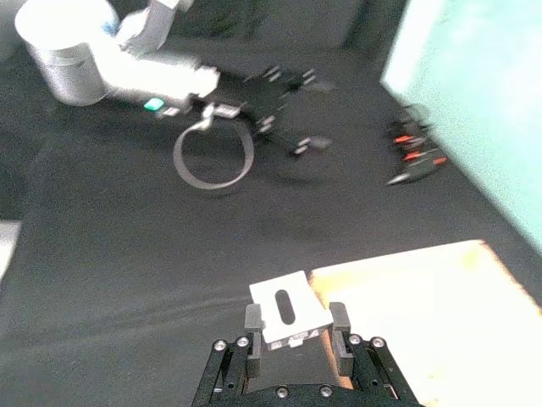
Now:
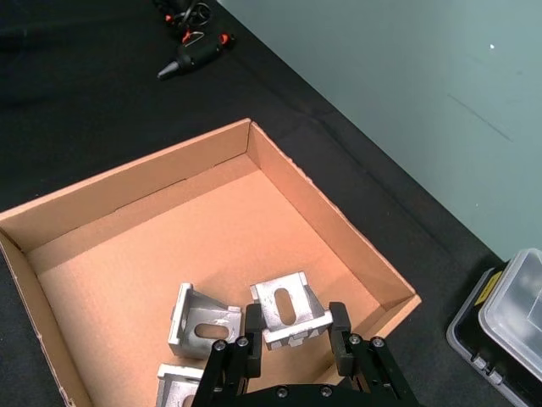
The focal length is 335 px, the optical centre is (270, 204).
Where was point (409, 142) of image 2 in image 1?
out of view
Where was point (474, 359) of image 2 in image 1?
out of view
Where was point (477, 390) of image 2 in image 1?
out of view
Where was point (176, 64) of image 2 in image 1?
[404, 176]
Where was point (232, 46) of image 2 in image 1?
[441, 167]
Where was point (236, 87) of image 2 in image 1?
[447, 204]
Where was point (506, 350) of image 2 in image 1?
out of view
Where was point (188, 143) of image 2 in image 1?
[433, 249]
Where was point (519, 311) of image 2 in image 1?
out of view
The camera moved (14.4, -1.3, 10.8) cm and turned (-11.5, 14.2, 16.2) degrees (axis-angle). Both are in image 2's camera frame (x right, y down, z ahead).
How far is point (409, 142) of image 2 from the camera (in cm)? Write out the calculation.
Same point in image 1: out of view, so can't triangulate
Estimated depth ~ 64.6 cm
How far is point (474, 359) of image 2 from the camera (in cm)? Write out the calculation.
Same point in image 1: out of view, so can't triangulate
Estimated depth ~ 23.2 cm
